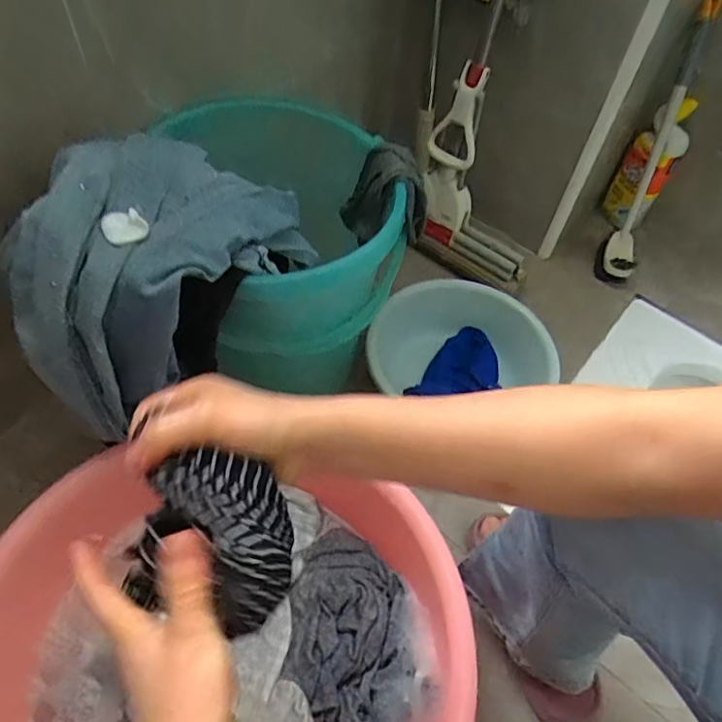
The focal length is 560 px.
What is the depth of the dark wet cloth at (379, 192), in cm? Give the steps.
Edge pixels: (407, 148), (408, 245)
Real span ≈ 12.0 cm
Apparent span = sqrt((408 - 407)^2 + (245 - 148)^2) = 97 px
Distance = focal length * real span / apparent span = 560 * 12.0 / 97 = 69.3 cm
